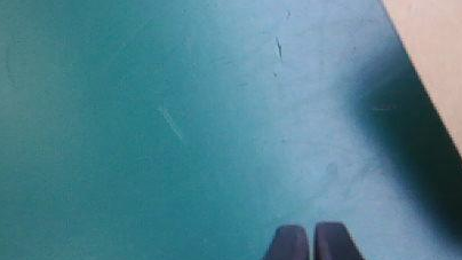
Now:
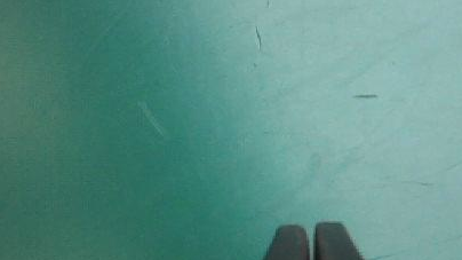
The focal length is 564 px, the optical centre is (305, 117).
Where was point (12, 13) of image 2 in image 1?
[38, 18]
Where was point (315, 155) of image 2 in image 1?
[331, 164]
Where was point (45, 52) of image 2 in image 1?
[69, 56]
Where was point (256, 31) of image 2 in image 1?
[276, 41]
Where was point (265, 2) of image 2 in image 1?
[286, 13]
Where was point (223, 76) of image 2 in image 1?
[243, 84]
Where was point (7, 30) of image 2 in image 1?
[33, 34]
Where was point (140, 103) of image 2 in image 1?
[161, 109]
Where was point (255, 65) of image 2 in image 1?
[274, 75]
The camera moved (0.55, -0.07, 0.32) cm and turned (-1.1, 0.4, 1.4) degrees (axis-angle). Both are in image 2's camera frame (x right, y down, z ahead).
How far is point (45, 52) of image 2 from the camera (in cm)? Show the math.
Same point in image 1: (69, 56)
Lens distortion: small
With the camera's turn undone = (69, 56) rotated by (1.1, -0.4, -1.4) degrees = (62, 51)
Parallax in x = 62 - 45 = 17 px
Pixels from centre = 62 - 305 = -243 px
Depth = (focal length × move right - pixels from centre × move ahead) / parallax = (564 × 0.55 - (-243) × 0.32) / 17 = (310.2 - (-77.76)) / 17 = 387.96 / 17 = 22.8 cm
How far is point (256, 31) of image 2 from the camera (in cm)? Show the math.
Same point in image 1: (276, 41)
Lens distortion: small
With the camera's turn undone = (276, 41) rotated by (1.1, -0.4, -1.4) degrees = (270, 31)
Parallax in x = 270 - 256 = 14 px
Pixels from centre = 270 - 305 = -35 px
Depth = (focal length × move right - pixels from centre × move ahead) / parallax = (564 × 0.55 - (-35) × 0.32) / 14 = (310.2 - (-11.2)) / 14 = 321.4 / 14 = 23.0 cm
